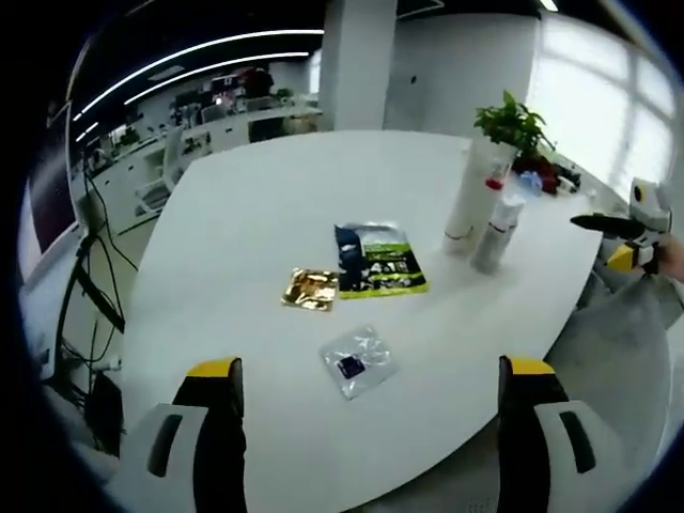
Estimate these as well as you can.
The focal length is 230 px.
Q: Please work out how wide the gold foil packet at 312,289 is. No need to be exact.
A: Just about 6cm.
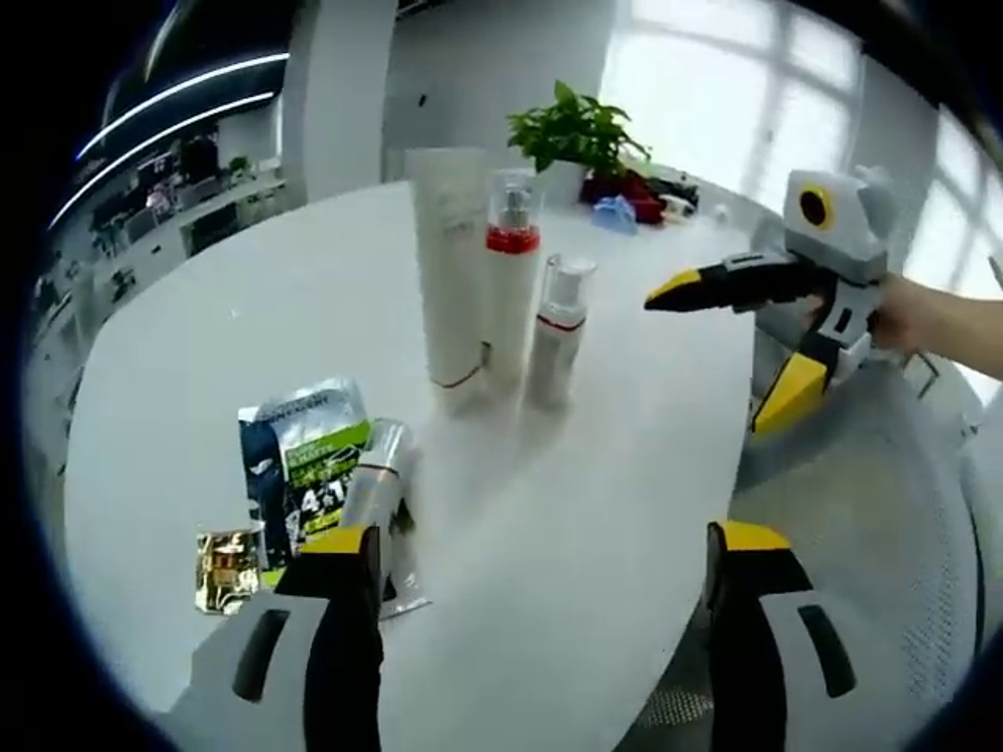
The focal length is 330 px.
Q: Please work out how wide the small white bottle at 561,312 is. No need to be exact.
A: Just about 3cm.
